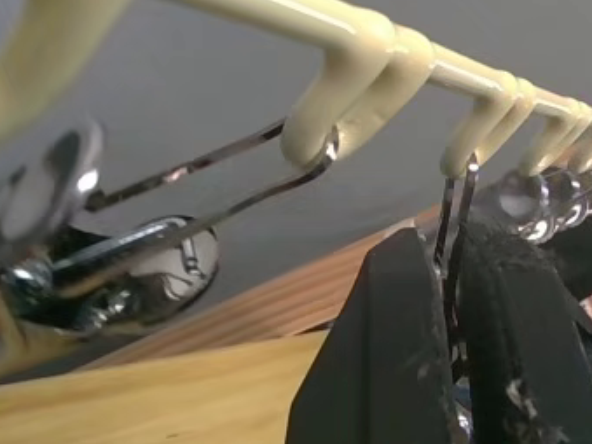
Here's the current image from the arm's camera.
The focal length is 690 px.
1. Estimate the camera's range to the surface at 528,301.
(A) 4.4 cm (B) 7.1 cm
B
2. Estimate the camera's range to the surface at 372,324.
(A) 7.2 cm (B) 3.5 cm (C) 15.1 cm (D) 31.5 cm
A
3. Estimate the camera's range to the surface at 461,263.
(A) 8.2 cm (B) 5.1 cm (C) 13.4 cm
A
